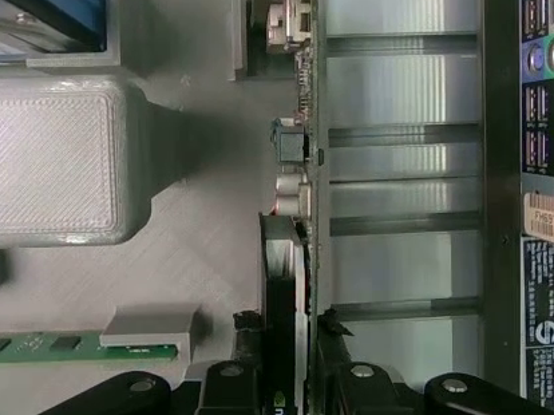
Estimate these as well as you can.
The distance from the camera to the gpu near (289, 269) is 14.0 centimetres.
From the lens, the barcode sticker near (551, 222) is about 20.4 centimetres away.
Between the spot at pixel (204, 36) and the spot at pixel (70, 83), the one closer to the camera is the spot at pixel (70, 83).
Seen from the camera, the spot at pixel (18, 109) lies at a depth of 8.4 centimetres.
